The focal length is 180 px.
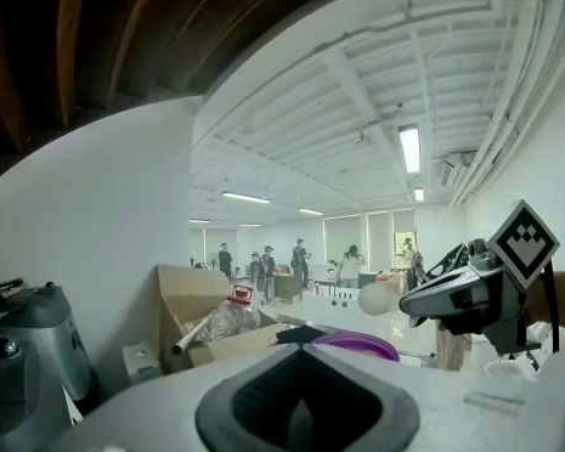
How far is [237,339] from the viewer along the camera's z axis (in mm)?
670

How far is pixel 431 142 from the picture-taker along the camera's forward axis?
198.8cm

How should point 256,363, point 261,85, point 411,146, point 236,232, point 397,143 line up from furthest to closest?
point 236,232 → point 397,143 → point 411,146 → point 261,85 → point 256,363

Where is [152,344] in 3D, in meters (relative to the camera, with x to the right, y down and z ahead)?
(-0.876, 0.739, 0.923)

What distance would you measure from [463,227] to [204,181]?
5.540 meters

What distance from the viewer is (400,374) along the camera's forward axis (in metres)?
0.052

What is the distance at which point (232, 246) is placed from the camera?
481.8cm

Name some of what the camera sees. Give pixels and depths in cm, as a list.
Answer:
- tub (359, 346): 30.4 cm
- spoon (376, 298): 21.6 cm

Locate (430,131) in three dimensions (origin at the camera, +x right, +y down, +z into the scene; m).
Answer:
(1.707, -1.187, 1.708)

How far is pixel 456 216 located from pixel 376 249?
6.653 ft

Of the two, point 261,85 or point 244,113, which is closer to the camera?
point 261,85

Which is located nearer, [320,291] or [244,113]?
[244,113]

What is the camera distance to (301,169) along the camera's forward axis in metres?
3.259

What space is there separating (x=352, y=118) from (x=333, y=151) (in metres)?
0.735

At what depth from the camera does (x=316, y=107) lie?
68.58 inches

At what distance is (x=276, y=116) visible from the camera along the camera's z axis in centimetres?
188.9

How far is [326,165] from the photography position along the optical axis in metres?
3.046

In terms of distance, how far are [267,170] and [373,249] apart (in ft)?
9.197
